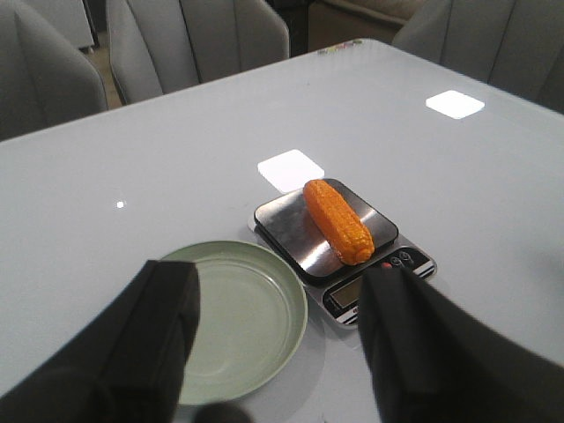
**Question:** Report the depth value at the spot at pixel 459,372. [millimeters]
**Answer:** About 75 mm.

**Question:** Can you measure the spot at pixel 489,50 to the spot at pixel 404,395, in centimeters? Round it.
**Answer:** About 122 cm.

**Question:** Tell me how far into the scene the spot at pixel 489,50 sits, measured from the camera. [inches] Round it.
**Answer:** About 44 in.

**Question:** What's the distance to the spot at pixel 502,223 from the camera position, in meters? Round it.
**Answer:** About 0.58 m.

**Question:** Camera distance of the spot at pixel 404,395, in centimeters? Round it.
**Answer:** About 8 cm.

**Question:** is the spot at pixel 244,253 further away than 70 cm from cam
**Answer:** No.

